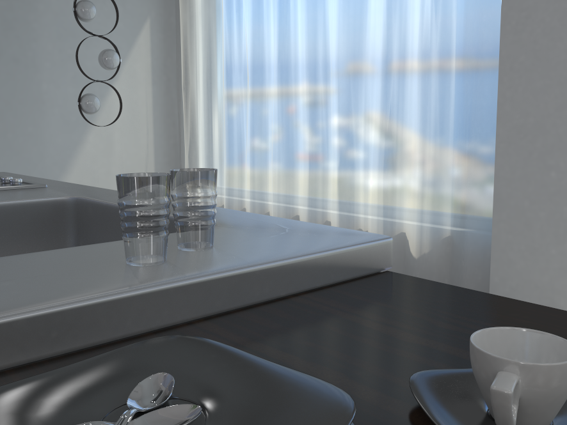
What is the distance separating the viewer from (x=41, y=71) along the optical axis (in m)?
4.60

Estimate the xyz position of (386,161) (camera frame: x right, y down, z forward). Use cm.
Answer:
(65, -32, 356)

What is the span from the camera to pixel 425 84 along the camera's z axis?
3.29 m

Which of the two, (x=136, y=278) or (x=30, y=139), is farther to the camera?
(x=30, y=139)

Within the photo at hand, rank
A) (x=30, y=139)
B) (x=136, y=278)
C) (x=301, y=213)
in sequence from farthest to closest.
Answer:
(x=30, y=139) > (x=301, y=213) > (x=136, y=278)

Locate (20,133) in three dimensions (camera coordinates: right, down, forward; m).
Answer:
(-2.13, -0.64, 4.54)

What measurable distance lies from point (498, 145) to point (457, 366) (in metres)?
2.62

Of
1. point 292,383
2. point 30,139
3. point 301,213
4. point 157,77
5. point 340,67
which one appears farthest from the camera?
point 157,77

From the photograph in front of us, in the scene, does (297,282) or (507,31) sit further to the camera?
(507,31)

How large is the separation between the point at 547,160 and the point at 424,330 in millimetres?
2419

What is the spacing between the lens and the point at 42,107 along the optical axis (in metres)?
4.64

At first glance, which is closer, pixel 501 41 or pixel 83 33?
pixel 501 41

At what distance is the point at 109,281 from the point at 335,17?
11.2 ft

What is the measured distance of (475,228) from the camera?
10.4 feet

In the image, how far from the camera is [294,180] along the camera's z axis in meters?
4.29

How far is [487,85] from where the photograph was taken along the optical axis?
304cm

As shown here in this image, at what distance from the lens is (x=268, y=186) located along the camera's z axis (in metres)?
4.52

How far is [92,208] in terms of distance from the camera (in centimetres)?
151

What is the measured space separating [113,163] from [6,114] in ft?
3.26

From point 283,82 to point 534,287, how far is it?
2263 millimetres

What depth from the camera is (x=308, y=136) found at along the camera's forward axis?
4.04 m

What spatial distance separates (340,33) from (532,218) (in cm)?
171

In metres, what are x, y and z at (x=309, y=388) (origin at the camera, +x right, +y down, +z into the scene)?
(0.02, 0.13, 0.41)
